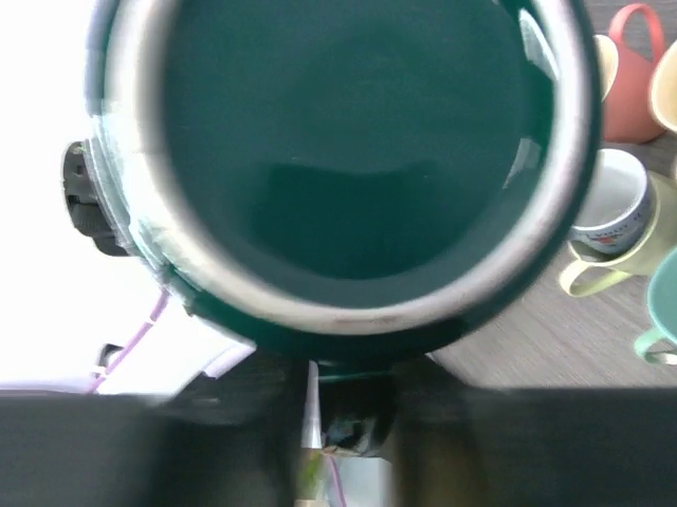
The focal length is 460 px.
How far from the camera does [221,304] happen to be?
8.6 cm

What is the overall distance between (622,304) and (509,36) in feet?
1.411

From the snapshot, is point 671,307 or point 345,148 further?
point 671,307

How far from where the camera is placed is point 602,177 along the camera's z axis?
34.5 cm

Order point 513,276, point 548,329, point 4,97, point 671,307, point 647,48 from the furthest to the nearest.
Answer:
point 4,97
point 548,329
point 647,48
point 671,307
point 513,276

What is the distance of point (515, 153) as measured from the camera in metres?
0.093

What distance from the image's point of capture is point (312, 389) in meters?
0.099

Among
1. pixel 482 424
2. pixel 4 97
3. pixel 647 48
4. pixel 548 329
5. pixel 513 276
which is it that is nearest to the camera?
pixel 482 424

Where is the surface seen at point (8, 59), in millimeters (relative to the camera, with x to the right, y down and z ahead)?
(-398, -235, 565)

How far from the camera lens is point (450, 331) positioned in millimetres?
86

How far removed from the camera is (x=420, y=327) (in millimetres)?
85

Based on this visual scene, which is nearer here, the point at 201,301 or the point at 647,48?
the point at 201,301

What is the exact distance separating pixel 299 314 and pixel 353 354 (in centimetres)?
1.3

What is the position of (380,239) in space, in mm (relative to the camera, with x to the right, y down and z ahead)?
(8, -3, 92)

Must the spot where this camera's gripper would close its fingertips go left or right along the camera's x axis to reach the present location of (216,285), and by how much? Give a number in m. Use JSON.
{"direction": "left", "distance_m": 0.025}

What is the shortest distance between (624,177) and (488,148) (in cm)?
30.0

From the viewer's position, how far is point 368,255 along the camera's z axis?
91mm

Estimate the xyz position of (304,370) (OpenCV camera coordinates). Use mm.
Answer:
(-7, 24, 94)

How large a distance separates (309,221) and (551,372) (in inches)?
19.39

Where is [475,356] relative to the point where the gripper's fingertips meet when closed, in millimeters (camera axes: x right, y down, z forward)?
(186, 121, 469)

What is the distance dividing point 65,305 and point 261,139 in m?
0.735

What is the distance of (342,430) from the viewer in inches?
4.08

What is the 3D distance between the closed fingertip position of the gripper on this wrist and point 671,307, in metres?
0.248

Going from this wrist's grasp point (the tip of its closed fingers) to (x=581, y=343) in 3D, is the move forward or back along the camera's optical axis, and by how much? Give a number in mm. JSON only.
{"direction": "forward", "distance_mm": 320}

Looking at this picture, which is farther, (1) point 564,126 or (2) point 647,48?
(2) point 647,48

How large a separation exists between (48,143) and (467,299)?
0.676 metres

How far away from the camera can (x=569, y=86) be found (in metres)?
0.086
